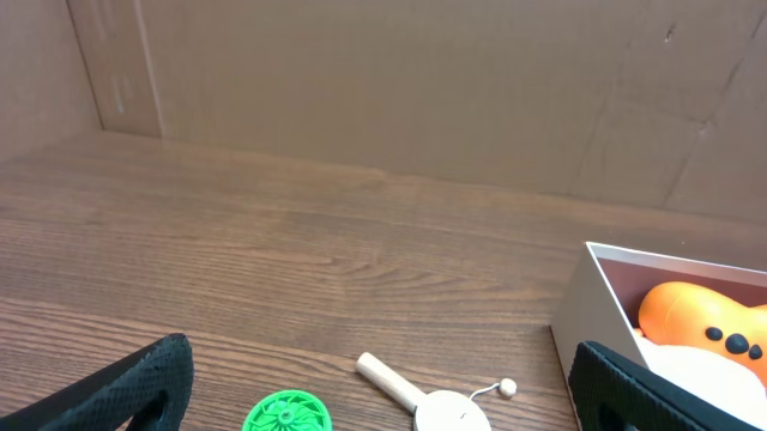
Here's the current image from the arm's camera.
To get to the green disc, what vertical direction in the photo does the orange toy need to move in? down
which side of the image does the orange toy need to move toward to line up with the gripper? left
Should the green disc be moved right in order to line up with the stationary gripper? True or false? True
